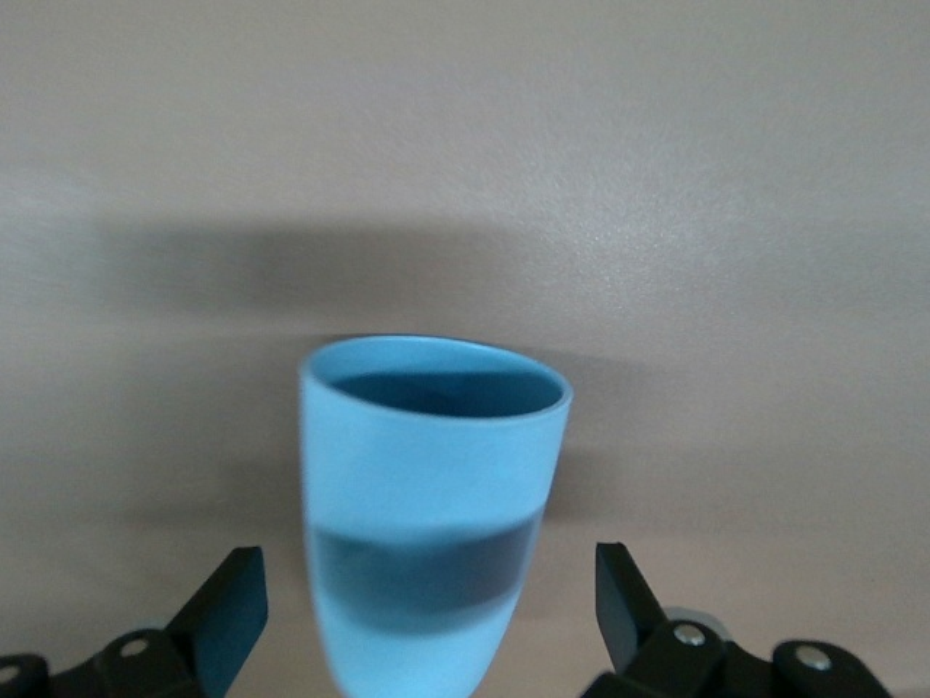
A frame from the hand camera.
Is the cup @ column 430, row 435 inside 20 mm of the manipulator's finger tips?
Answer: no
